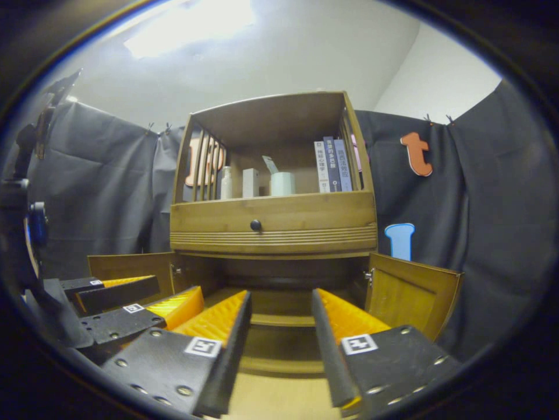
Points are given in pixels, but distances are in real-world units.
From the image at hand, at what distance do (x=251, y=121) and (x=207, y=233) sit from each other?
58.7 centimetres

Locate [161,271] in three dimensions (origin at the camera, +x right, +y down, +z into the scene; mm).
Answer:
(-326, 189, 414)

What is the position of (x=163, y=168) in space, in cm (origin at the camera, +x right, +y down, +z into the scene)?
(-71.1, -29.1, 97.3)

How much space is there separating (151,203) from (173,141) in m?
0.504

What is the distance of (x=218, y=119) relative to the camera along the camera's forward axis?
707 millimetres

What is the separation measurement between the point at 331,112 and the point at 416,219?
66.8cm

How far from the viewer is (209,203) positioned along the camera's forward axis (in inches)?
18.70

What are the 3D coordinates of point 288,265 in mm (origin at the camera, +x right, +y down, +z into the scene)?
(41, 279, 803)

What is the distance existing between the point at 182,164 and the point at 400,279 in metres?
0.713

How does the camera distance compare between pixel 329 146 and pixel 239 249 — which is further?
pixel 329 146

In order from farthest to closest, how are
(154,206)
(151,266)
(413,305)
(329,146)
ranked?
(154,206), (329,146), (151,266), (413,305)

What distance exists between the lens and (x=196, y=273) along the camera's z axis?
0.572 m

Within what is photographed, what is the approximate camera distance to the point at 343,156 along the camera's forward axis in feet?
2.036

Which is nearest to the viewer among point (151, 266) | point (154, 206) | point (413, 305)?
point (413, 305)

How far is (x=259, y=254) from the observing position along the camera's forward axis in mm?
435

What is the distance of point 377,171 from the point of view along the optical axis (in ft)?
2.599

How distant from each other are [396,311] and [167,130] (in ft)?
5.145

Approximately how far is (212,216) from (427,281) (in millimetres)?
486

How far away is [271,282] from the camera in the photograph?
0.783 metres

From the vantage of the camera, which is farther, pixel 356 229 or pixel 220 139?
pixel 220 139

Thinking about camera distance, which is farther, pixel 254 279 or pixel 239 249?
pixel 254 279

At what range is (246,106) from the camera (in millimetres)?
637

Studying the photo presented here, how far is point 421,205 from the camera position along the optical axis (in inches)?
28.41
